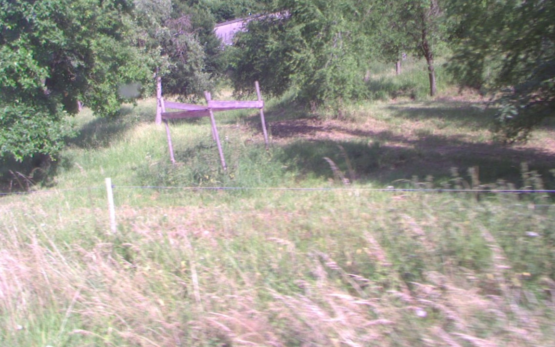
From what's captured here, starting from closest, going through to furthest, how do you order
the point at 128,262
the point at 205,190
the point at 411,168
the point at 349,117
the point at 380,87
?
the point at 128,262 < the point at 205,190 < the point at 411,168 < the point at 349,117 < the point at 380,87

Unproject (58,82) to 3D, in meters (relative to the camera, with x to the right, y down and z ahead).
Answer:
(-7.58, -3.02, 15.91)

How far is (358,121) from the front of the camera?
663 inches

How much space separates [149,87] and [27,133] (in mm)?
6716

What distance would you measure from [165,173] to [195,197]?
1.47m

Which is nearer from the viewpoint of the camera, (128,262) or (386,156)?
(128,262)

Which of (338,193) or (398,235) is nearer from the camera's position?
(398,235)

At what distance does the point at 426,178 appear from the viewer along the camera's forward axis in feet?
31.9

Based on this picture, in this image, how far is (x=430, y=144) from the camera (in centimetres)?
1288

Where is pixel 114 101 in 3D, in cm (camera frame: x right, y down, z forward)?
(-492, -207, 1398)

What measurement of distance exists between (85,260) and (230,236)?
2.06 meters

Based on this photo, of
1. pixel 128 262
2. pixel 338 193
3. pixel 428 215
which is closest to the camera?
pixel 128 262

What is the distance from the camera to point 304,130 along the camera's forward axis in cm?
1664

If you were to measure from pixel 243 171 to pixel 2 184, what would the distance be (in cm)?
872

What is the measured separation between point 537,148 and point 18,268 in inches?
448

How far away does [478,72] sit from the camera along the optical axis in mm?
8863

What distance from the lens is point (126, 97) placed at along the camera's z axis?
14020 millimetres

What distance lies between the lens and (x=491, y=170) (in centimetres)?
990

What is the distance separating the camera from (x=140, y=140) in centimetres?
1629

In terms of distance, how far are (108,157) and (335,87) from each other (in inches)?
280

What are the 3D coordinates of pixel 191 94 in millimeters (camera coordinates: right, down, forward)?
(-5531, -4840, 30033)

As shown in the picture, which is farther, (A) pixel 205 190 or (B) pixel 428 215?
(A) pixel 205 190

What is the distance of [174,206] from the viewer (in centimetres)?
905
